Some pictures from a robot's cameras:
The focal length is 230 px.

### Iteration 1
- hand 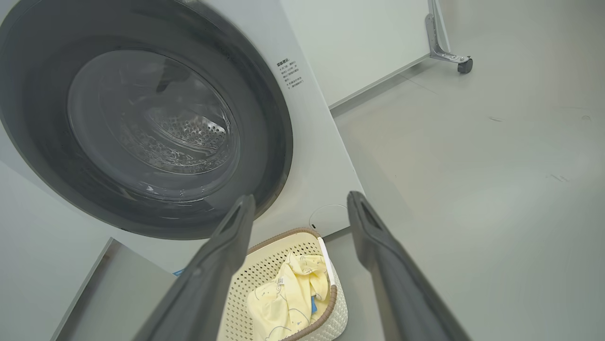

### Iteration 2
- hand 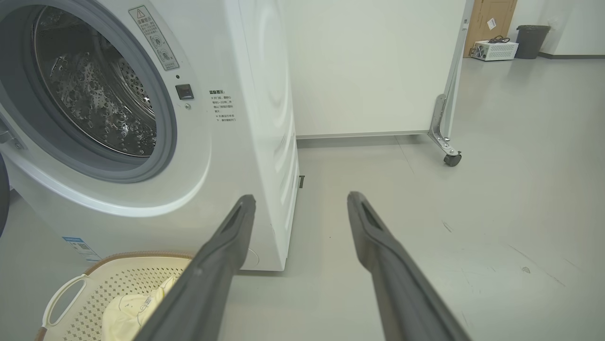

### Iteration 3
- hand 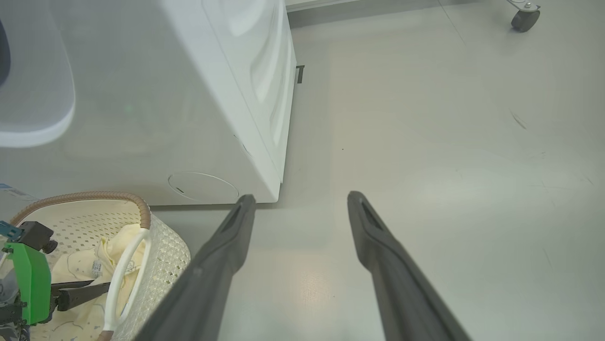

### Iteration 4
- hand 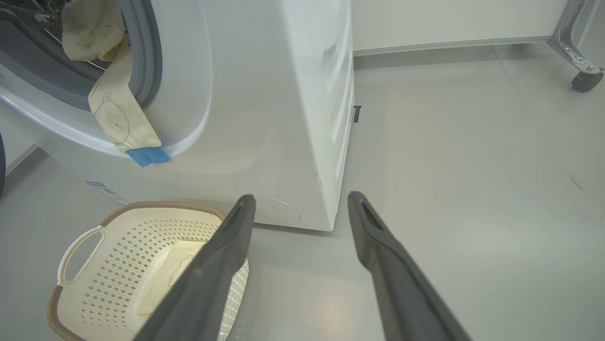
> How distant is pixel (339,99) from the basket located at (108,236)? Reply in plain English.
Roughly 490 mm.
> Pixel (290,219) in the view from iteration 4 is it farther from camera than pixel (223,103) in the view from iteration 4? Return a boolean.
True
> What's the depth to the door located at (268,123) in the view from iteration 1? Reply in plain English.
Looks like 387 mm.
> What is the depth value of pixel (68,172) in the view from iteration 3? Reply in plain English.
Maybe 347 mm.
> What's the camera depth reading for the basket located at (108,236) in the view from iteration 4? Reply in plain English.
The depth is 424 mm.
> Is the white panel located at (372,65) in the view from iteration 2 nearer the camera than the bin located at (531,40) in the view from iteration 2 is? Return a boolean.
True
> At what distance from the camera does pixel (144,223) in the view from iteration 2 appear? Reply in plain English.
Depth: 501 mm.
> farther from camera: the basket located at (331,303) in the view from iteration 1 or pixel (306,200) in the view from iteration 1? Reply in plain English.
It would be pixel (306,200) in the view from iteration 1.
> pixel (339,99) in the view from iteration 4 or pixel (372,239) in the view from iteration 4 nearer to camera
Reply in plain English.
Pixel (372,239) in the view from iteration 4 is closest.
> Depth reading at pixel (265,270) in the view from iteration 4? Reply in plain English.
Depth: 440 mm.
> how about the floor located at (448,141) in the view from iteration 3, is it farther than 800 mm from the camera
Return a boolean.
False
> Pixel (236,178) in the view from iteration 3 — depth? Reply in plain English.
335 mm, roughly.
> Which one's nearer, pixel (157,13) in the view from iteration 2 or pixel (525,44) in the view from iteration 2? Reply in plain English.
Pixel (157,13) in the view from iteration 2 is closer to the camera.
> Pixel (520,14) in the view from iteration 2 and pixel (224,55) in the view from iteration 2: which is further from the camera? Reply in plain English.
Pixel (520,14) in the view from iteration 2 is further away.
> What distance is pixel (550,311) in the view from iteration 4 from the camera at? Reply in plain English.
313 mm from the camera.
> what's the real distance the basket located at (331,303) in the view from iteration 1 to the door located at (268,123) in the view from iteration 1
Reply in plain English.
Estimated: 314 mm.
